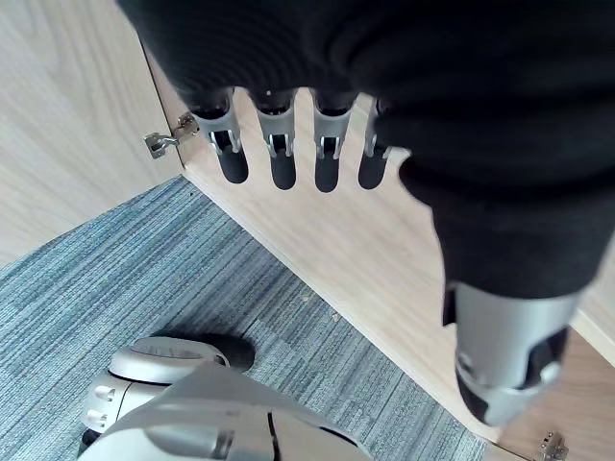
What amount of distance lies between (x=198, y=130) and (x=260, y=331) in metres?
0.39

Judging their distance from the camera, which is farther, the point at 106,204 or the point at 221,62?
the point at 106,204

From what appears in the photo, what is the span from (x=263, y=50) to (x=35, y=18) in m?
0.30

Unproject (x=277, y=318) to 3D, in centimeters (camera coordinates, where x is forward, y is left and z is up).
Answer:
(59.9, 7.9, -16.5)

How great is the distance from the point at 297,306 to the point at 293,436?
1.546 ft

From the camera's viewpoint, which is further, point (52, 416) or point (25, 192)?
point (52, 416)

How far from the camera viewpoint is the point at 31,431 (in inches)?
17.97

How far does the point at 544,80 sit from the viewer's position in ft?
0.12

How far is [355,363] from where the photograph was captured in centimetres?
61.8

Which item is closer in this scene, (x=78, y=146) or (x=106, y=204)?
(x=78, y=146)

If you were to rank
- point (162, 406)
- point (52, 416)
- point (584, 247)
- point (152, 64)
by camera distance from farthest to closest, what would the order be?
point (52, 416) → point (152, 64) → point (162, 406) → point (584, 247)

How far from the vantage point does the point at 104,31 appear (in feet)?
0.88

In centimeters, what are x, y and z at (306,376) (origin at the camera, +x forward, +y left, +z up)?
(58.6, 2.0, -27.8)

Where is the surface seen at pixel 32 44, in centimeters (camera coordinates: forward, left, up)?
(23.9, 23.6, 16.0)

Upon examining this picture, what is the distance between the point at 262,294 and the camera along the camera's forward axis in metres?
0.60

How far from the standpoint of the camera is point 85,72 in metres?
0.29

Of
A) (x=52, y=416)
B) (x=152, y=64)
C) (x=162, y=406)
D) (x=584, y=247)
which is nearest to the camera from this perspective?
(x=584, y=247)

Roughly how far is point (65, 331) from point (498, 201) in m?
0.67

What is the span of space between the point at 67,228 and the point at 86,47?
0.33 metres

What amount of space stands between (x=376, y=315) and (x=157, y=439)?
500 mm

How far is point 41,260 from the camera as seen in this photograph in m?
0.52

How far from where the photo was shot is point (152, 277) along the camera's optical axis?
21.96 inches

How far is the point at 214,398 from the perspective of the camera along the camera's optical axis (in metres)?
0.17
